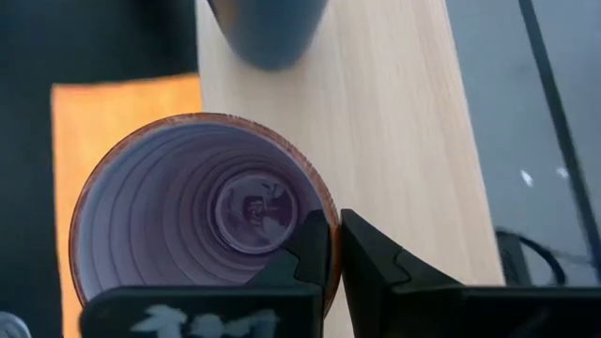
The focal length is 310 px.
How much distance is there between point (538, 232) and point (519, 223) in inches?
3.41

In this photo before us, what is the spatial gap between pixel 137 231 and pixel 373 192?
147 millimetres

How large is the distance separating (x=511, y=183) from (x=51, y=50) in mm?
1516

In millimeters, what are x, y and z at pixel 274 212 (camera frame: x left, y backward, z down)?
(13, -148, 20)

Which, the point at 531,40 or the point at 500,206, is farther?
the point at 531,40

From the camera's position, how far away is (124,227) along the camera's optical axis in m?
0.114

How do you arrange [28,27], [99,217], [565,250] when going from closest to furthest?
[99,217] → [28,27] → [565,250]

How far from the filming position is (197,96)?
1.162ft

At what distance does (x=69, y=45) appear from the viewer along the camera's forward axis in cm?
35.6

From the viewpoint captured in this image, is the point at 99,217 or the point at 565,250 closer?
the point at 99,217

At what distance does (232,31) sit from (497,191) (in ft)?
4.588

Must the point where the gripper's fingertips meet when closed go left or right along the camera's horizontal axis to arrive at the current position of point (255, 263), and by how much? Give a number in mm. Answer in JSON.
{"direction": "left", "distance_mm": 32}

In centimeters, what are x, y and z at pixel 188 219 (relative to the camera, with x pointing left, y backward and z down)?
(5.1, -13.8, 2.2)

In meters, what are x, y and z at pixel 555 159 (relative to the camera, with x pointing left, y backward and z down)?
(-1.111, -1.324, -0.054)

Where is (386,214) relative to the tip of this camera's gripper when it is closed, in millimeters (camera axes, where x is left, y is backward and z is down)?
(-48, -100, 11)

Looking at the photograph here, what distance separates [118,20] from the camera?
0.367 metres

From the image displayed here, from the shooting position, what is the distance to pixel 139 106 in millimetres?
346

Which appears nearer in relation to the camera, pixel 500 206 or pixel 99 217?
pixel 99 217

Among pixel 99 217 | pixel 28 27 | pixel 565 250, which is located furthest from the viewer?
pixel 565 250

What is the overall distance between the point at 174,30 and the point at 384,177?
320mm

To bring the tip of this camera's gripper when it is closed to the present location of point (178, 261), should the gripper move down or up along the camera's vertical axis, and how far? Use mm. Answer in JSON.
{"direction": "down", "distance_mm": 21}

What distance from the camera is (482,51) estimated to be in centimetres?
139.8

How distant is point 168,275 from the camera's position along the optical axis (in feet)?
0.416

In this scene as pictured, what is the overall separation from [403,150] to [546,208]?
143.8 centimetres

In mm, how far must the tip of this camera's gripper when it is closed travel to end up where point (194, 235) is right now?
68

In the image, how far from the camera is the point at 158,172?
11.8 centimetres

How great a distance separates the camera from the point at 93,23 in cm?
36.4
